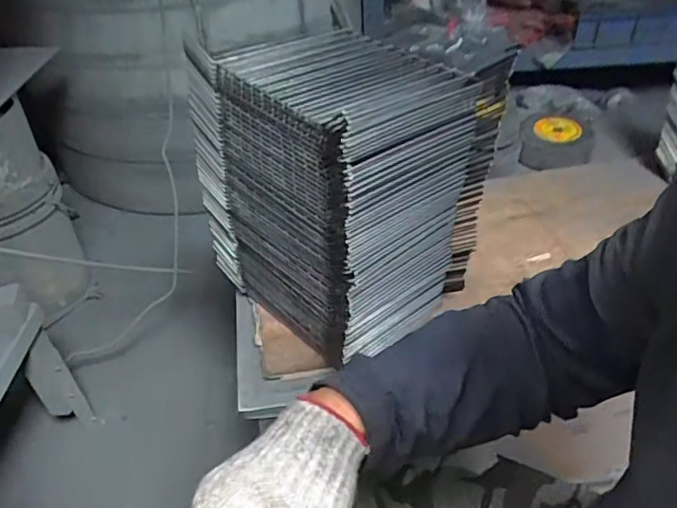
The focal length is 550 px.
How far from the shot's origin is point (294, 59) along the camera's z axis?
0.611 meters

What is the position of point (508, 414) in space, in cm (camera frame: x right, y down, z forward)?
(13.6, 12.8, 44.0)

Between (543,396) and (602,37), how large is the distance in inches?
92.81

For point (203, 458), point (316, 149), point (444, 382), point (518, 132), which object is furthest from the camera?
point (203, 458)

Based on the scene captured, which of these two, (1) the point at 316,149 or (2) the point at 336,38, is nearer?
(1) the point at 316,149

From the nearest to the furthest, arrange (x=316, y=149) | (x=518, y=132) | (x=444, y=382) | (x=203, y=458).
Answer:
1. (x=444, y=382)
2. (x=316, y=149)
3. (x=518, y=132)
4. (x=203, y=458)

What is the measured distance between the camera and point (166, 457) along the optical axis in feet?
3.983

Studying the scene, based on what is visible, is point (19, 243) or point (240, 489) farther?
point (19, 243)

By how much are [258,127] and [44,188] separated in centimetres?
91.0

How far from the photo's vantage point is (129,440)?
1.197 metres

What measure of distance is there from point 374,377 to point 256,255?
1.217ft

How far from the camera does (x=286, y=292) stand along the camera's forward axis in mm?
705

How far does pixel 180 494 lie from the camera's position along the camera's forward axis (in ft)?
3.840

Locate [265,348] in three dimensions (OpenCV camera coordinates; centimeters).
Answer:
(-9.5, 12.2, 72.0)

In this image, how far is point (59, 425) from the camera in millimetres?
1154

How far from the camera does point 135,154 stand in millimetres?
1672

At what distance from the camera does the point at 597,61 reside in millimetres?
2323

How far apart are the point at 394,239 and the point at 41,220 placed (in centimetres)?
104.8

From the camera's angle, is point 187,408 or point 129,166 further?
point 129,166

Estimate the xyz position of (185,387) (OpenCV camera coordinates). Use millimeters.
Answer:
(-343, 297, 1239)

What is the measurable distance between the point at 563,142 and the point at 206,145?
2.537 feet

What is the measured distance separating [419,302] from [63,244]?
1060mm

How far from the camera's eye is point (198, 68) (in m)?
0.605
